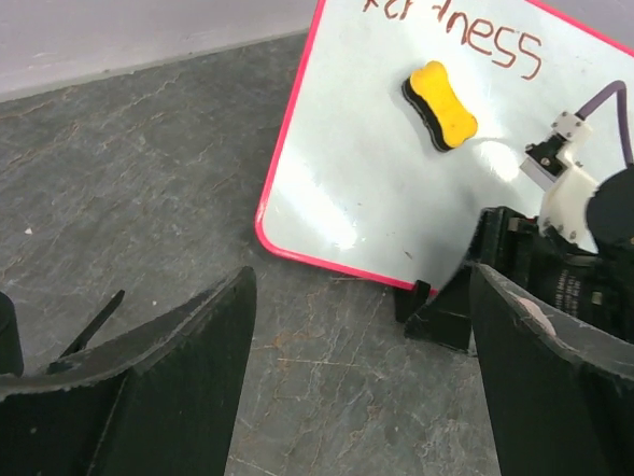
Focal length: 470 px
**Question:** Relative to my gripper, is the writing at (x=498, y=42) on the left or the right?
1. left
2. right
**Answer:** 2. right

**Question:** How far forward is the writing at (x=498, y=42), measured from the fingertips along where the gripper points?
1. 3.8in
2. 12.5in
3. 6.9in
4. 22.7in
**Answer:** 2. 12.5in

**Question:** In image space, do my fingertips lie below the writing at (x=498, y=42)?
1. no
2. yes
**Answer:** 2. yes

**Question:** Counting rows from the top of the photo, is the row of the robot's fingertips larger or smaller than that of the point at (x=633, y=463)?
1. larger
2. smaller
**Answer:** 2. smaller

